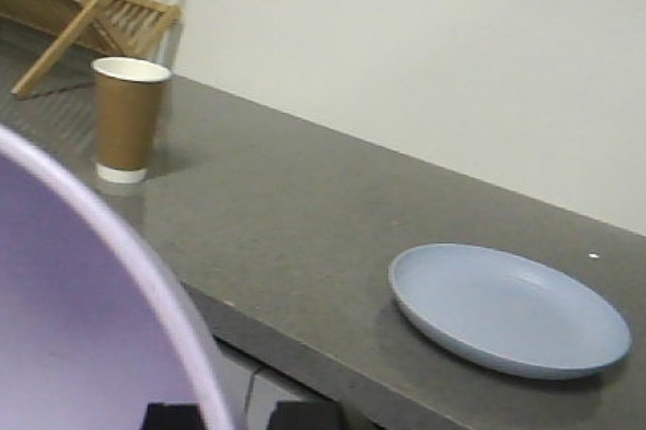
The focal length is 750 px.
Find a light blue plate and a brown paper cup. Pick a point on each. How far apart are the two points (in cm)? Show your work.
Light blue plate: at (499, 308), depth ≈ 73.2 cm
Brown paper cup: at (131, 86), depth ≈ 83.9 cm
Offset in the image plane ≈ 44.6 cm
Depth offset = 83.9 - 73.2 = 10.7 cm
Distance = √(offset in the image plane² + depth offset²) = √(44.6² + 10.7²) = 45.9 cm
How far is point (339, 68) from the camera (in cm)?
121.7
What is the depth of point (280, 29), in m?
1.260
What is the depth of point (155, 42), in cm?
132.9
